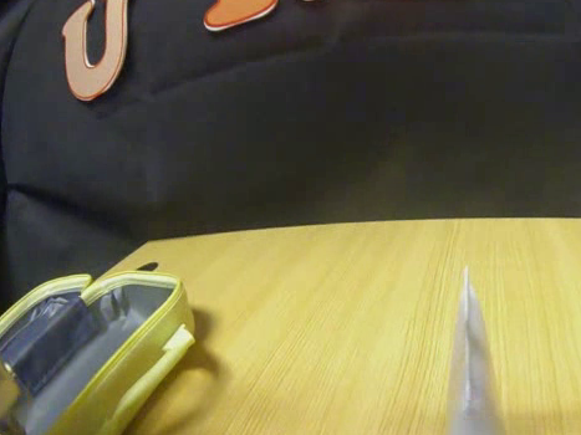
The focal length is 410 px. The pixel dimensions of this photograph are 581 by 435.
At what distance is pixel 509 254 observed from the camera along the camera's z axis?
1.375 ft

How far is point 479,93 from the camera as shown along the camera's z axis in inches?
17.02

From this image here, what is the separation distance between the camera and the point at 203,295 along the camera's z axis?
54.5 centimetres

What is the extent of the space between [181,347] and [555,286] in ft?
1.257

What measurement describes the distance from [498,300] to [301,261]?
0.280 m

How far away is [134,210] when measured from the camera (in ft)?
2.530

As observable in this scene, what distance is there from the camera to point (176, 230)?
75.1 cm

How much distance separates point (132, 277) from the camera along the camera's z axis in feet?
1.679

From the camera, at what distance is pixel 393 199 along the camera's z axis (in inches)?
22.04

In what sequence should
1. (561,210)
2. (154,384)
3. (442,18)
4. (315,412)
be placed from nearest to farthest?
(315,412) → (154,384) → (442,18) → (561,210)

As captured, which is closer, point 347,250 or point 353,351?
point 353,351

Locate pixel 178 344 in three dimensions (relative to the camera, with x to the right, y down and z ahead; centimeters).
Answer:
(-11.6, 12.5, 35.9)

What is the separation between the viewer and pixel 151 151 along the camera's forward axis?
2.213 ft

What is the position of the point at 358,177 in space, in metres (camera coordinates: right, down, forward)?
(0.094, -0.065, 0.563)

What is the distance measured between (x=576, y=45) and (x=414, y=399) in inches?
18.49

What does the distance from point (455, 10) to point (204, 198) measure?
1.617 ft

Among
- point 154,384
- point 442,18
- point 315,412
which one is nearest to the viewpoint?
point 315,412

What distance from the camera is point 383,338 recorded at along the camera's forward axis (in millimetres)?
342

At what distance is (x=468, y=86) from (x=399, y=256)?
0.259 m

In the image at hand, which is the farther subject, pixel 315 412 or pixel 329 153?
pixel 329 153

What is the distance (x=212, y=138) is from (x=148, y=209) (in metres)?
0.231

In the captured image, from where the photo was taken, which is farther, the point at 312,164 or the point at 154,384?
the point at 312,164

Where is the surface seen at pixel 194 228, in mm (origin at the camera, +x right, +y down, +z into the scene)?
(-181, 14, 734)
